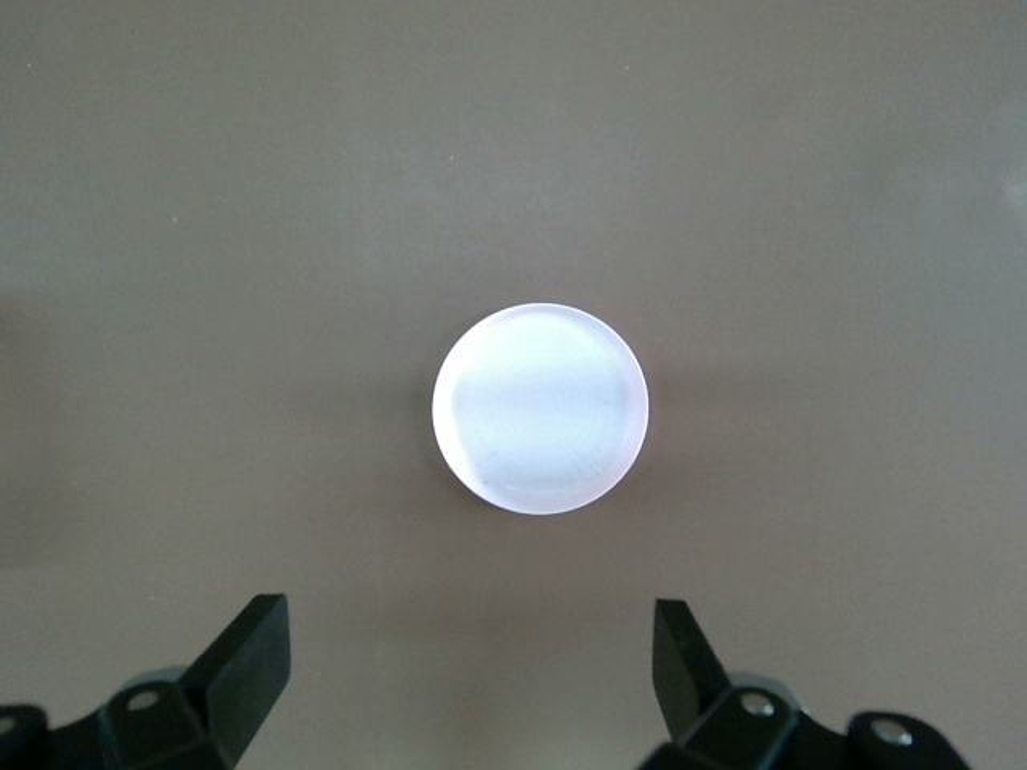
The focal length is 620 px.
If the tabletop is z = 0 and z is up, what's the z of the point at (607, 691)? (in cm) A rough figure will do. 0 cm.
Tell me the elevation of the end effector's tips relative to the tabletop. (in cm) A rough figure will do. 39 cm.
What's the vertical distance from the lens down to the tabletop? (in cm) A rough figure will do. 54 cm.
